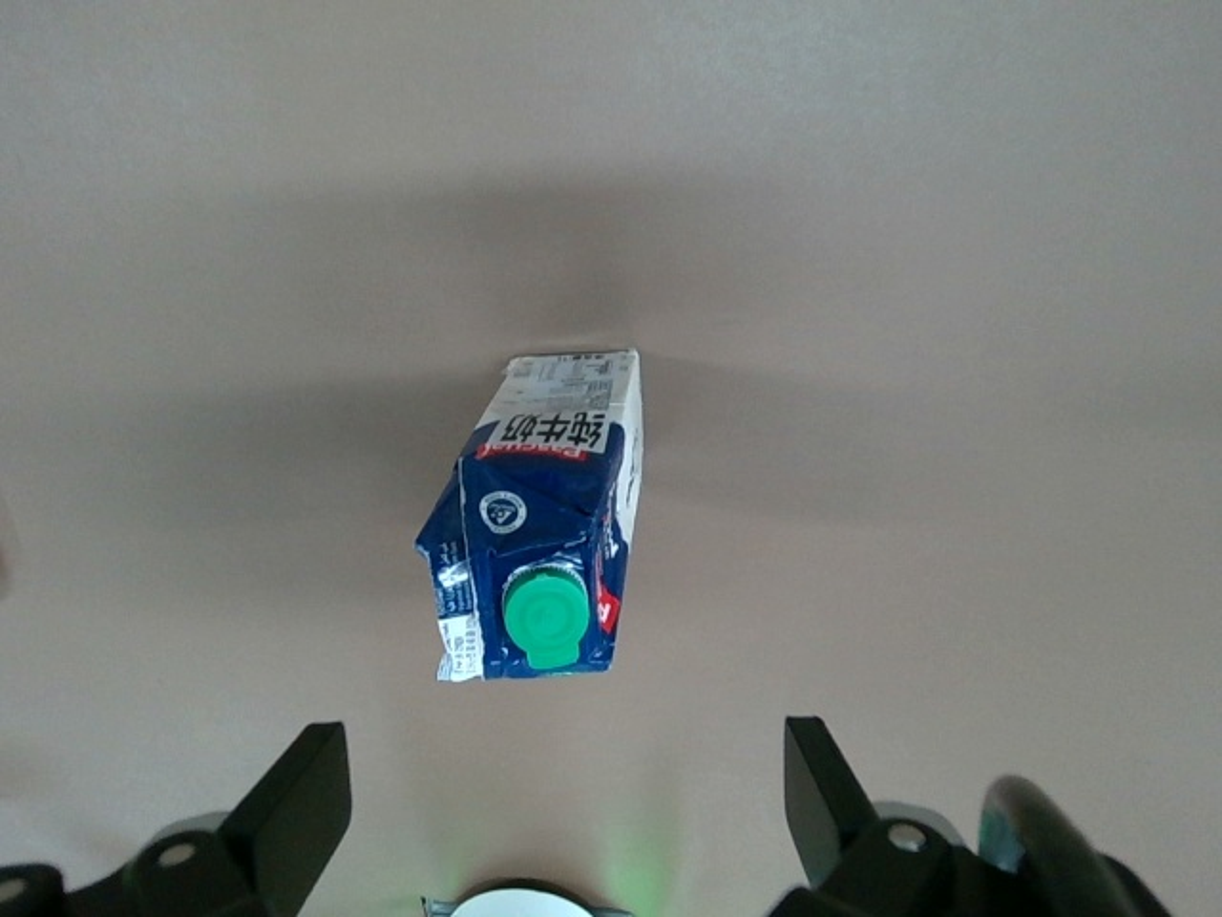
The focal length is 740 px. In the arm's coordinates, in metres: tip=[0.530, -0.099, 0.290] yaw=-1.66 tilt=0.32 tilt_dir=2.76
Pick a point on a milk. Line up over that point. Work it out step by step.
Milk: at (543, 543)
Going straight down, the gripper lands at: (623, 435)
Error right in the picture ≈ -0.024 m
Error up in the picture ≈ -0.013 m
Picture right, in the arm's axes = (cos(yaw), sin(yaw)) = (cos(-1.66), sin(-1.66)) = (-0.089, -0.996)
Picture up, in the arm's axes = (-sin(yaw), cos(yaw)) = (0.996, -0.089)
Move = error right · picture right + error up · picture up = -0.024 · (-0.089, -0.996) + (-0.013) · (0.996, -0.089) = (-0.011, 0.025) m
Target = tip + move = (0.530, -0.099) + (-0.011, 0.025) = (0.519, -0.074) m
Distance to move = √((-0.011)² + 0.025²) = 0.027 m
Already lined up (within 0.02 m)? 0.027 ≥ 0.02, so no
